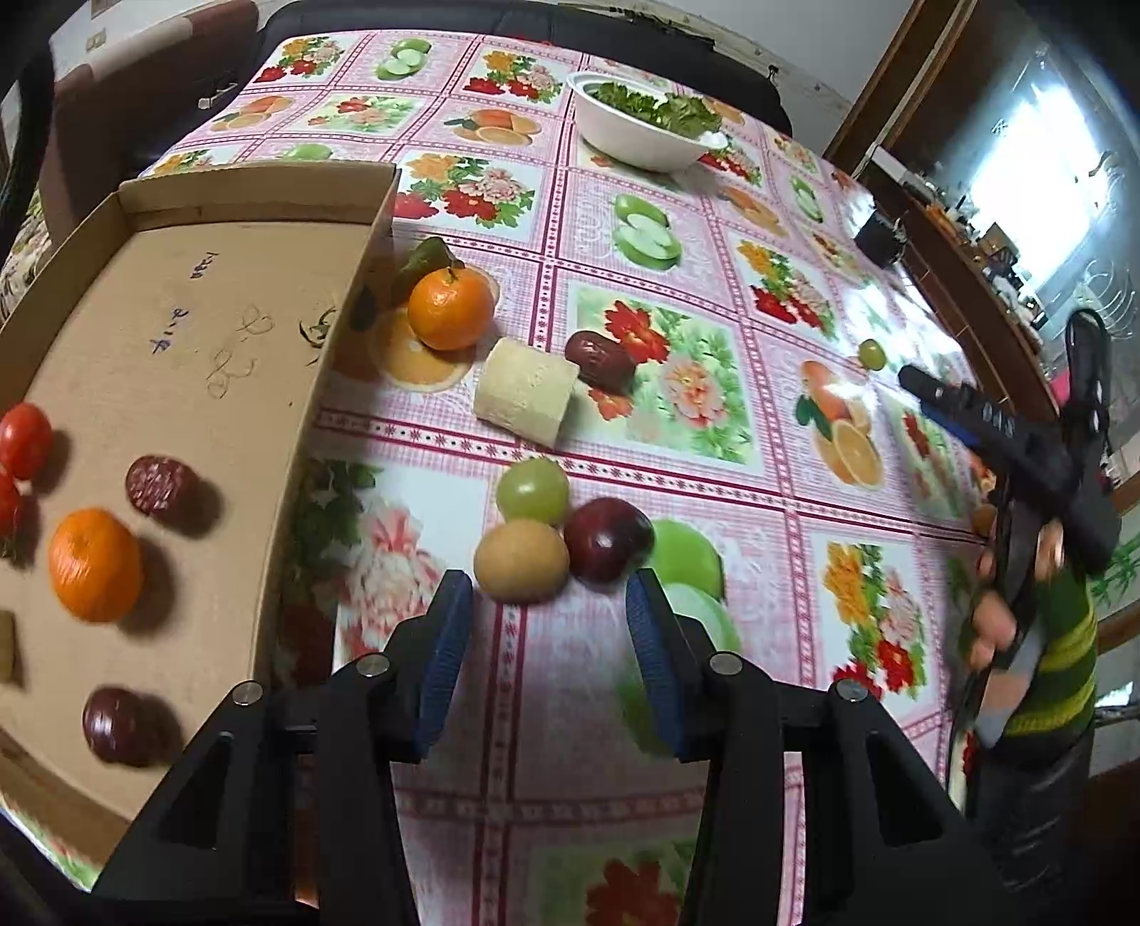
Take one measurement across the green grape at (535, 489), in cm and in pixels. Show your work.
Actual size ~ 2.3 cm
Edge pixels: (498, 486), (569, 493)
Size in pixels = sqrt((569 - 498)**2 + (493 - 486)**2) = 71 px
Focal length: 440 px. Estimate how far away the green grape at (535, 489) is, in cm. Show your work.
Distance = focal length * actual size / size in pixels = 440 * 2.3 / 71 = 14.3 cm
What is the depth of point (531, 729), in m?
0.117
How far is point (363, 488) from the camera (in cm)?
13.8
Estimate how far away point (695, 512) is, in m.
0.167
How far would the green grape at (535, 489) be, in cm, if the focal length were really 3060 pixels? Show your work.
Distance = focal length * actual size / size in pixels = 3060 * 2.3 / 71 = 99.1 cm
